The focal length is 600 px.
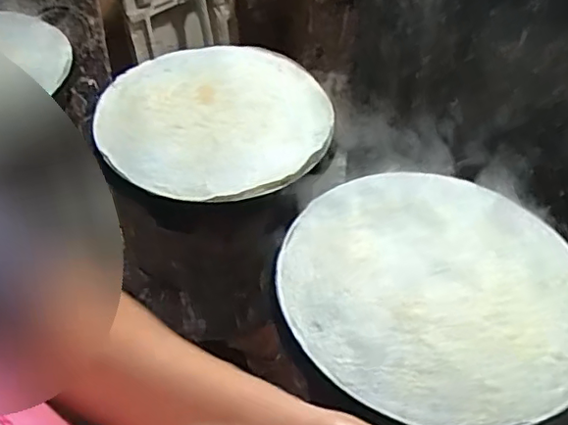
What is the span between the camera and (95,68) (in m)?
1.486

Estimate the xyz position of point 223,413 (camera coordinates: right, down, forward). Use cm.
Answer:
(-3.8, 12.5, 37.7)

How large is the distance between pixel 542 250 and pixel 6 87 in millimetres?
1007

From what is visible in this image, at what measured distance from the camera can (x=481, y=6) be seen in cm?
122.5

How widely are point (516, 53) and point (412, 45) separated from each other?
361 millimetres

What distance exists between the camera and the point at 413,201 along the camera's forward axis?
2.816 feet

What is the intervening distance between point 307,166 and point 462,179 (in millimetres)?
225

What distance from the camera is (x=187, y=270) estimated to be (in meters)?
1.002

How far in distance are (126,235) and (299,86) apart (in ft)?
1.261

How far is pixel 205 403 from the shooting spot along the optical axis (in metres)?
0.379

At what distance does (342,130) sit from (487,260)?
262mm

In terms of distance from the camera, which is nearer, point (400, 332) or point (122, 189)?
point (400, 332)

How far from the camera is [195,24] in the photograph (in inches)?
66.94

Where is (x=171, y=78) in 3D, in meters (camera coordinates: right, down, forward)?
(-0.203, -0.241, 1.059)

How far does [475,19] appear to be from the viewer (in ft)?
4.127

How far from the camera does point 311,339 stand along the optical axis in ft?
2.333

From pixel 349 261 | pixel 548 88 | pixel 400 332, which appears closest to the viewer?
pixel 400 332

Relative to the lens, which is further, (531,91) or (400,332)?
(531,91)

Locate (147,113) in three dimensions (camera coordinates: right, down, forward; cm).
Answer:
(-22.7, -16.6, 98.0)

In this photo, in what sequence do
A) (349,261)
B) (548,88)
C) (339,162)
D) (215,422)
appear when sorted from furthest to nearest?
1. (548,88)
2. (339,162)
3. (349,261)
4. (215,422)

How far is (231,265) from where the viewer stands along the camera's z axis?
101.5 centimetres

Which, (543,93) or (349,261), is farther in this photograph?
(543,93)

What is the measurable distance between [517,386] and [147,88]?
73.5cm
